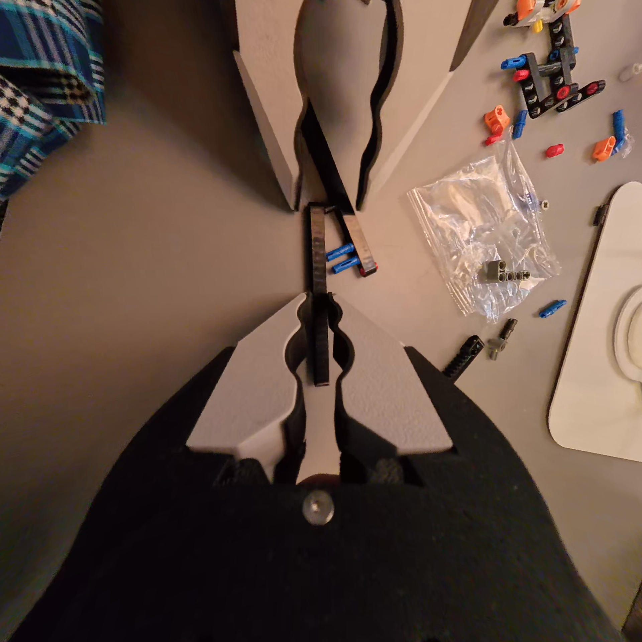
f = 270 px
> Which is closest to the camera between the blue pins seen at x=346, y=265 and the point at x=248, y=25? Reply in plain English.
Looks like the point at x=248, y=25.
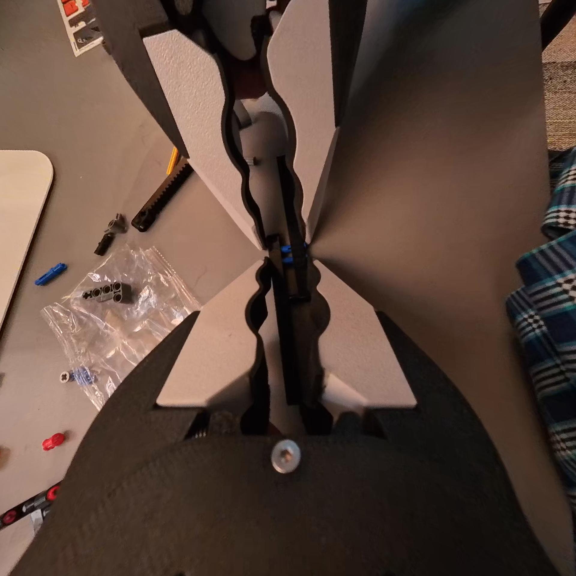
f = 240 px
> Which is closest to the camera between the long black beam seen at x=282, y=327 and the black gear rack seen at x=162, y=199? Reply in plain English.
Looks like the long black beam.
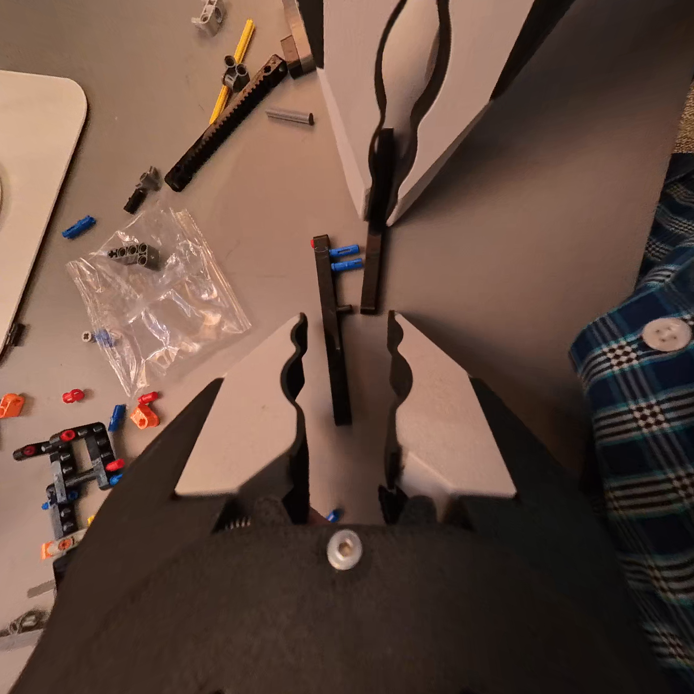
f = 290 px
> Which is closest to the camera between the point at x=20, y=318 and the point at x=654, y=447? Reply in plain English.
Looks like the point at x=654, y=447.
